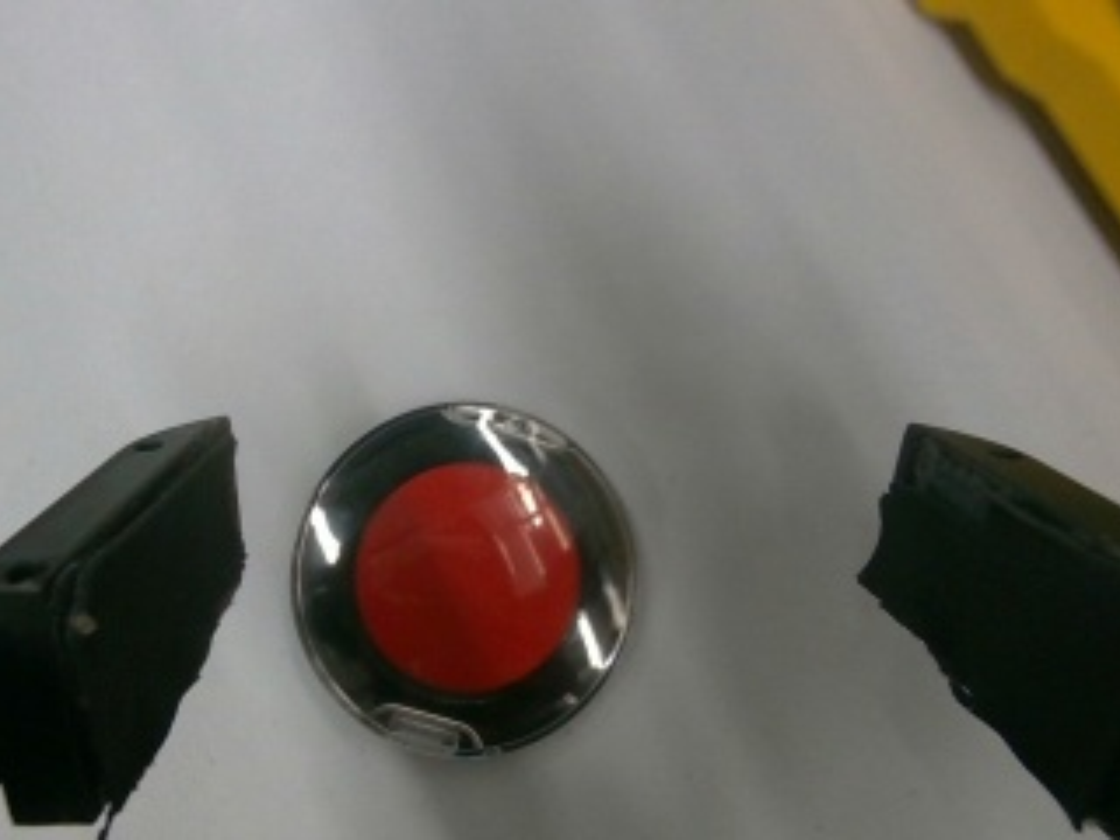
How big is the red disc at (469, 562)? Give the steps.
True size ≈ 4.0 cm
Opposite edges: (469, 463), (469, 691)
Size in the image = 691 - 463 = 228 px
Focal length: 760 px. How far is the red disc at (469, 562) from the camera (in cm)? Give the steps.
Depth = focal length * true size / size in the image = 760 * 4.0 / 228 = 13.3 cm
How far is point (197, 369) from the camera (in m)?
0.147
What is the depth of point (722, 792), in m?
0.142
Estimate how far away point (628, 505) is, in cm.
15.0
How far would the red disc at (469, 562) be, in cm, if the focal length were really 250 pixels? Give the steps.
Depth = focal length * true size / size in the image = 250 * 4.0 / 228 = 4.4 cm
